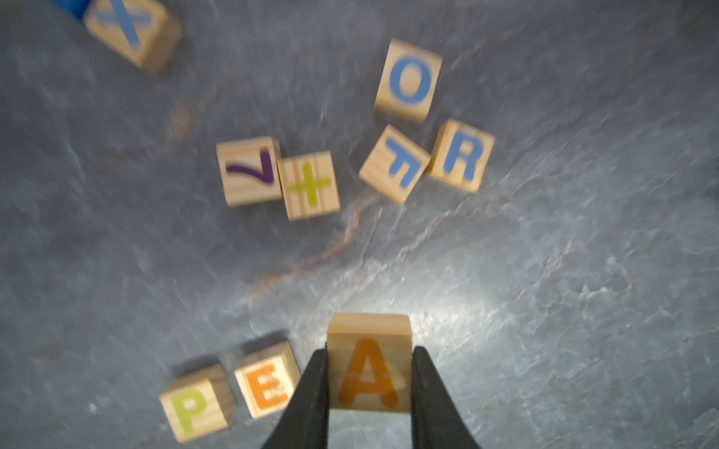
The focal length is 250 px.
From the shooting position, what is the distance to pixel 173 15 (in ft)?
0.46

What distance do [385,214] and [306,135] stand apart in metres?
0.07

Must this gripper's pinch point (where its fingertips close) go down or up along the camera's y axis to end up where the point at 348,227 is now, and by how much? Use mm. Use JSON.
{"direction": "up", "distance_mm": 47}

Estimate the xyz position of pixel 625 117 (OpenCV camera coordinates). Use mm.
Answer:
(168, -62, 159)

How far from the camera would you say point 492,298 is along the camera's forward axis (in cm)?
16.4

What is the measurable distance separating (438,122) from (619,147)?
0.12 metres

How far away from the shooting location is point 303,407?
66mm

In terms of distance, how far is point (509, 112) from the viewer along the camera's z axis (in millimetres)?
155

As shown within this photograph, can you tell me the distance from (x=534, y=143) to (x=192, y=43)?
0.21 m

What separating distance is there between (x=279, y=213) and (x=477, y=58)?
0.484 feet

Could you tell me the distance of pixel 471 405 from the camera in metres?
0.17

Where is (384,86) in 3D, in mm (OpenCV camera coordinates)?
(13, -68, 135)

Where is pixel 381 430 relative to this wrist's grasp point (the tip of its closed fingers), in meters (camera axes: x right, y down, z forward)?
(0.013, 0.079, 0.072)

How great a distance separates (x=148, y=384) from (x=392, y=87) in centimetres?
22.1

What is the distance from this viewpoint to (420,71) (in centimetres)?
13.6

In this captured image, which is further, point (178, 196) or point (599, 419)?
point (599, 419)

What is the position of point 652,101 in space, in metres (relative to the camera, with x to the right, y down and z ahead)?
(0.185, -0.072, 0.159)

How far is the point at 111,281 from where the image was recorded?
14.9 cm

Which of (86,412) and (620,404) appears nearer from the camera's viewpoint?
(86,412)

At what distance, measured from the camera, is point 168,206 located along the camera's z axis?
14.8 centimetres

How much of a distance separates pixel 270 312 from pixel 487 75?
190mm

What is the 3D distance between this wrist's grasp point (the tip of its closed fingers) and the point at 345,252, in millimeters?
69

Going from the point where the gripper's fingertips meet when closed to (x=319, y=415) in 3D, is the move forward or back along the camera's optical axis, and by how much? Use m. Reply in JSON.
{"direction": "back", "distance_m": 0.017}

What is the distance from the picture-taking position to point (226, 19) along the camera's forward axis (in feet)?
0.46

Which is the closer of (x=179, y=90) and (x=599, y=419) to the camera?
(x=179, y=90)
